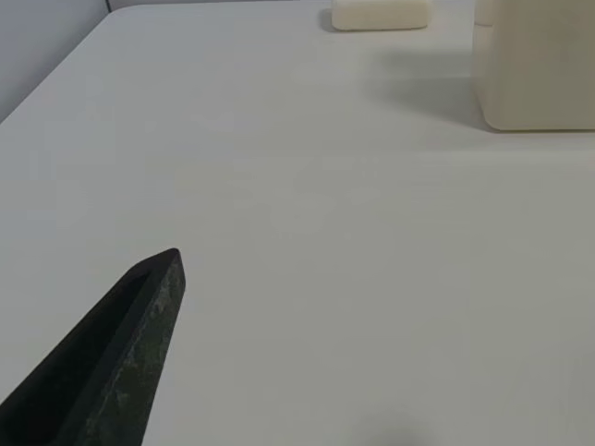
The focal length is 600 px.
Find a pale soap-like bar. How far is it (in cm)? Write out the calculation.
Position in the image: (381, 6)
Edge pixels: (330, 6), (431, 3)
Apparent size = √((431 - 330)² + (6 - 3)²) = 101 px
True size ≈ 8.5 cm
Distance = focal length × true size / apparent size = 600 × 8.5 / 101 = 50.5 cm
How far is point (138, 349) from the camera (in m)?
0.094
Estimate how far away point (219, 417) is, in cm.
22.8
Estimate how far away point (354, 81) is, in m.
0.442
